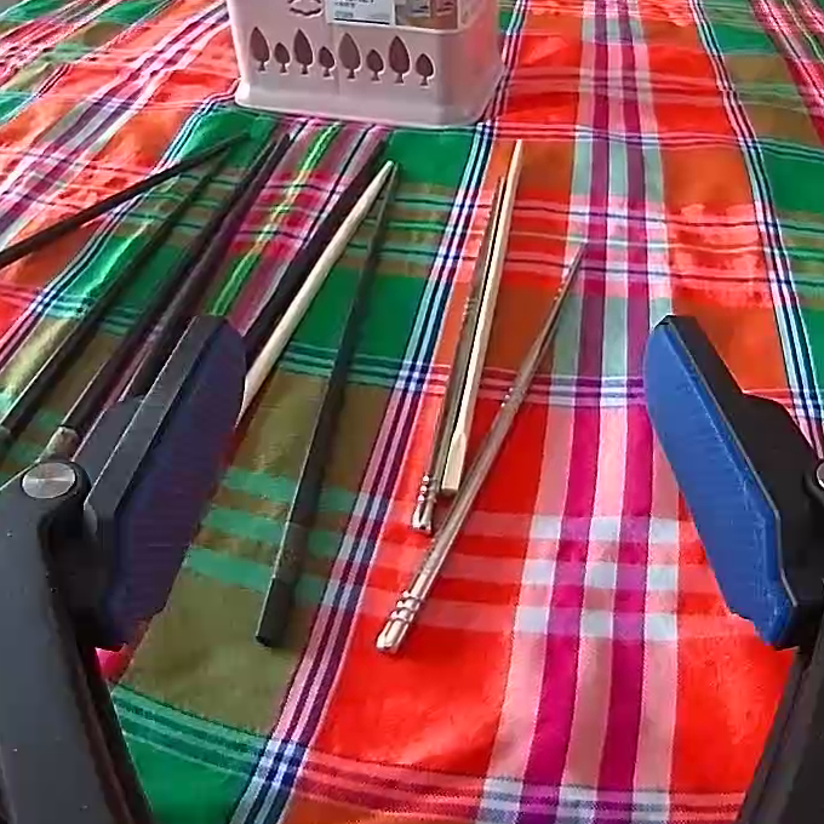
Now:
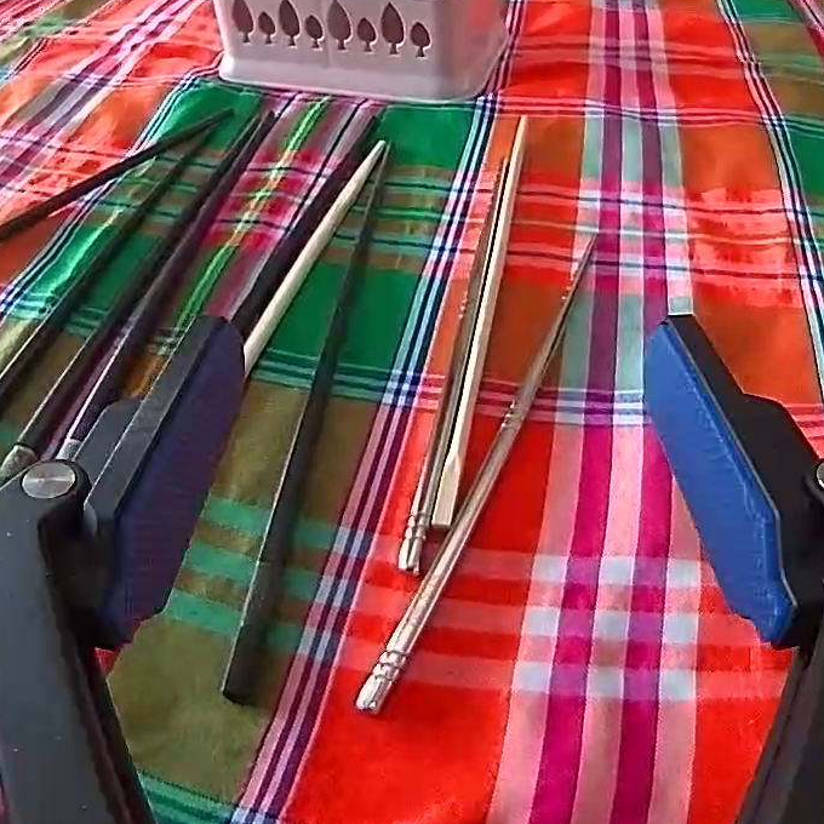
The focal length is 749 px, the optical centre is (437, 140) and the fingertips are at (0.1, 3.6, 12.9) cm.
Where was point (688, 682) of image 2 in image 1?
[670, 624]
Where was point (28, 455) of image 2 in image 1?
[71, 436]
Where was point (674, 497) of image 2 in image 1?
[658, 469]
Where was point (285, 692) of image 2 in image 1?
[312, 636]
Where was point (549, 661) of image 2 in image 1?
[546, 605]
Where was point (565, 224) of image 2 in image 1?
[557, 235]
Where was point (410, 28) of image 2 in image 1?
[415, 59]
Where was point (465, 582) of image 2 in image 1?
[471, 539]
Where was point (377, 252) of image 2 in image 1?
[387, 259]
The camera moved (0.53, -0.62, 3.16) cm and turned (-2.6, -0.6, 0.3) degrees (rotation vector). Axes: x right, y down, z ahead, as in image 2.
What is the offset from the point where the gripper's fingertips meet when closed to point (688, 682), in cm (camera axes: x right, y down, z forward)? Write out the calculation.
Match in image 1: (670, 624)
Lens distortion: too large to triangulate
Depth by eye: about 13.1 cm
Right of the camera: about 5.8 cm
Down from the camera: about 12.4 cm
Offset = (right, down, depth) - fingertips = (5.8, 12.4, 13.1) - (0.1, 3.6, 12.9) = (5.7, 8.8, 0.2) cm
Would closing now pinch that exact spot? no
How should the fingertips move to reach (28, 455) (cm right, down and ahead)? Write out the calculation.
Match in image 1: (71, 436)
Lens distortion: too large to triangulate
Depth by eye: about 18.7 cm
Right of the camera: about -12.4 cm
Down from the camera: about 9.5 cm
Offset = (right, down, depth) - fingertips = (-12.4, 9.5, 18.7) - (0.1, 3.6, 12.9) = (-12.5, 5.9, 5.8) cm
Would closing now pinch that exact spot? no
